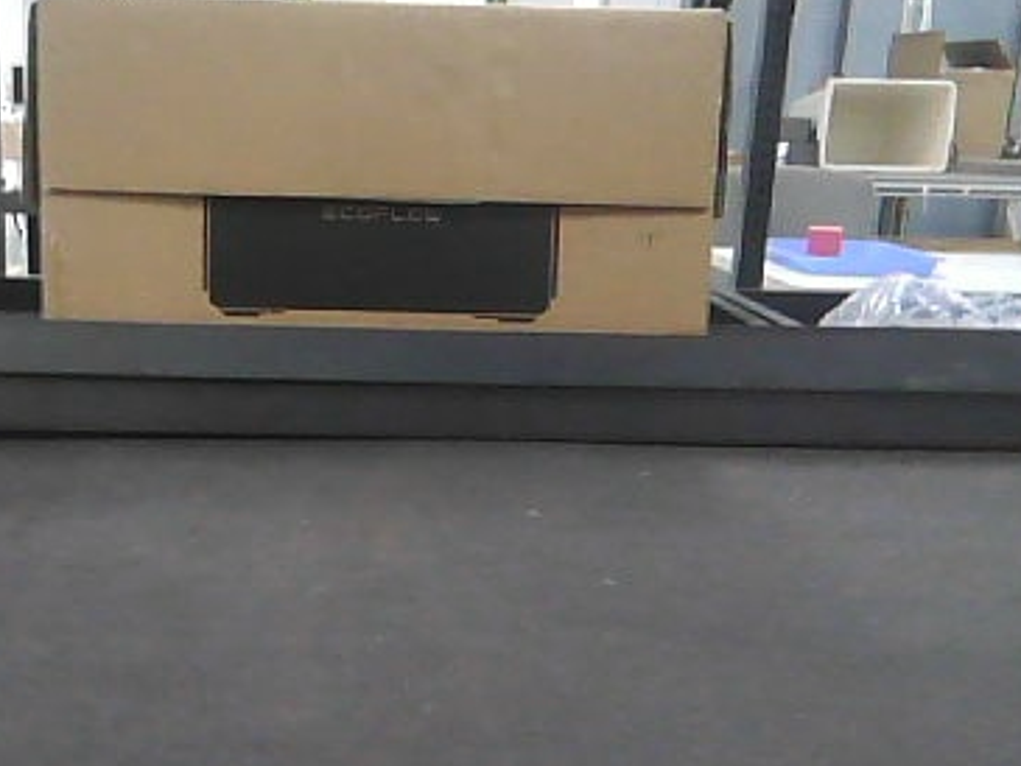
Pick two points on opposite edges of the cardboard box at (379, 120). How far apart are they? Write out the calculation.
Real size ≈ 21.4 cm
Endpoints: (374, 324), (382, 8)
Size in pixels = sqrt((382 - 374)^2 + (324 - 8)^2) = 316 px
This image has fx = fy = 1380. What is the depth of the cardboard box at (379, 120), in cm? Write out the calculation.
Distance from the camera = focal length * real size / size in pixels = 1380 * 21.4 / 316 = 93.5 cm
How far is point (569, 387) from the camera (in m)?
0.953
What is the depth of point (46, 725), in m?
0.542
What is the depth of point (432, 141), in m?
0.930
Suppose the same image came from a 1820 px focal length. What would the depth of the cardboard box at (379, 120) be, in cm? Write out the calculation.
Distance from the camera = focal length * real size / size in pixels = 1820 * 21.4 / 316 = 123.3 cm
